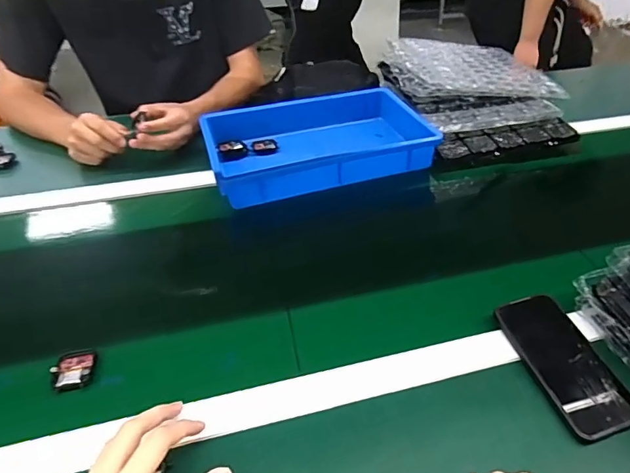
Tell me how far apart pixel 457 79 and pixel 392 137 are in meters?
0.158

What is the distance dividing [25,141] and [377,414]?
91.3 centimetres

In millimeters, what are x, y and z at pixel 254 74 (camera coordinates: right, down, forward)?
(-132, -367, 1031)

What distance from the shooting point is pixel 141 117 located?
78.5 cm

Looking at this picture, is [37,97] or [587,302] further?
[37,97]

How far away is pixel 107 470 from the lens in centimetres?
35.5

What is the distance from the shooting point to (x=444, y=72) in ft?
2.693

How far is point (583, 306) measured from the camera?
0.482 metres

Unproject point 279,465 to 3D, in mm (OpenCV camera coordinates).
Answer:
(-29, 199, 396)

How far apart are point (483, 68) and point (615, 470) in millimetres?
732

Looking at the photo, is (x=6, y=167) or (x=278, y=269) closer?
(x=6, y=167)

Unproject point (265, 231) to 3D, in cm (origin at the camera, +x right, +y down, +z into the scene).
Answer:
(-11.3, -1.4, 109.2)

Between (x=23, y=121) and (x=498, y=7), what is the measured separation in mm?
1382

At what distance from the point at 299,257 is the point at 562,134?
64.0 cm

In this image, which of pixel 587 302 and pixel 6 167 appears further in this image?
pixel 6 167

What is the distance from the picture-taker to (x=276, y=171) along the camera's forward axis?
691mm

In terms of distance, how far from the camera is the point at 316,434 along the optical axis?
41.3 cm

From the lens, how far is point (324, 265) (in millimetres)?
1101

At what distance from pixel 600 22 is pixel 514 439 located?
189.5 centimetres

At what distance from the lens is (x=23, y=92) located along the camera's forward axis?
0.955 m

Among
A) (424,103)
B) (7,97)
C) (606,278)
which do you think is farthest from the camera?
(7,97)

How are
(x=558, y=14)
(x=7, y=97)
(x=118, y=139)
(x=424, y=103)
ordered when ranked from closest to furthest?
(x=118, y=139) → (x=424, y=103) → (x=7, y=97) → (x=558, y=14)

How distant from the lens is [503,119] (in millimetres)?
798
